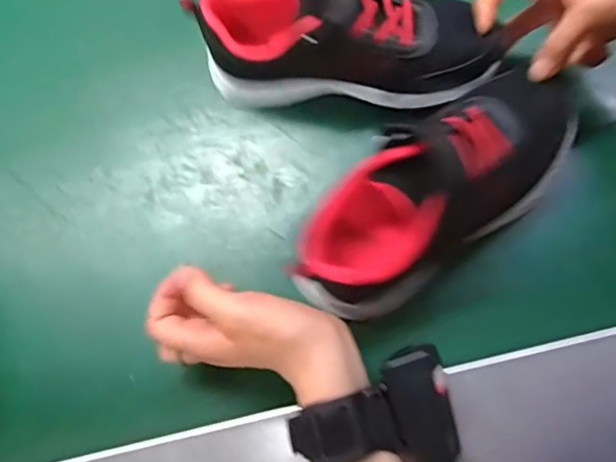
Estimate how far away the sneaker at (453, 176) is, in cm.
37.5
